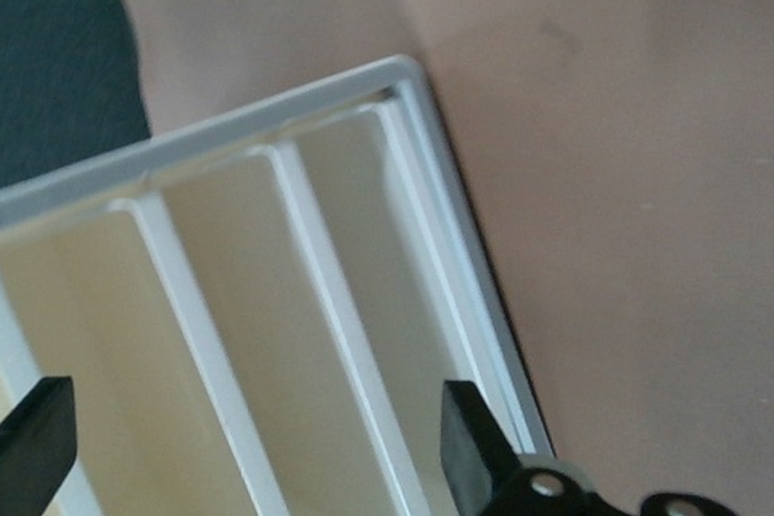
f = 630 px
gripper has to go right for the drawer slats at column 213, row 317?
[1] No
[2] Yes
1
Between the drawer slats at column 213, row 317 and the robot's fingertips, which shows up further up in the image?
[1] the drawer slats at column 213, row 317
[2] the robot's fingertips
1
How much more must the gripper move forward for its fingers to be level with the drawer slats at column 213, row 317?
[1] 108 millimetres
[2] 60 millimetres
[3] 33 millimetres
1
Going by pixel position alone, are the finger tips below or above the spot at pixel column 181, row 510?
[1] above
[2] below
1
